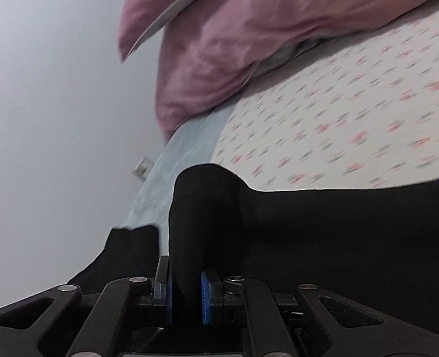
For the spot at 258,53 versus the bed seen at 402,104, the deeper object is the spot at 258,53.
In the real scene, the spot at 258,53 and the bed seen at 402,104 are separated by 29.4cm, point to point.
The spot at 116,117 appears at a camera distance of 127.9cm.
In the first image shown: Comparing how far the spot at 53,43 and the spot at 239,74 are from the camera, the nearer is the spot at 239,74.
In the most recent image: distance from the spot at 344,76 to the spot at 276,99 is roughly 13.2cm
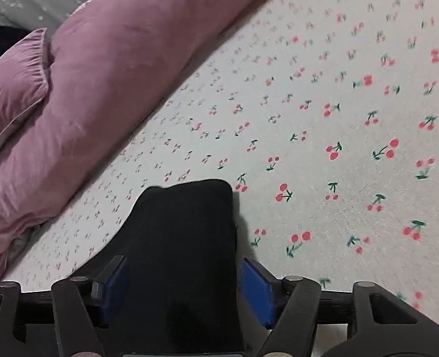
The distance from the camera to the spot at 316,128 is 23.6cm.
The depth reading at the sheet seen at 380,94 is 20.8cm.
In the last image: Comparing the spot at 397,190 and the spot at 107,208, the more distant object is the spot at 107,208.
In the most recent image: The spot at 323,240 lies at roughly 17.9cm from the camera.
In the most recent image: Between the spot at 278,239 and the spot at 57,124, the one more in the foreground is the spot at 278,239.
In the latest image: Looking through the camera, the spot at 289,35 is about 35.7cm away.
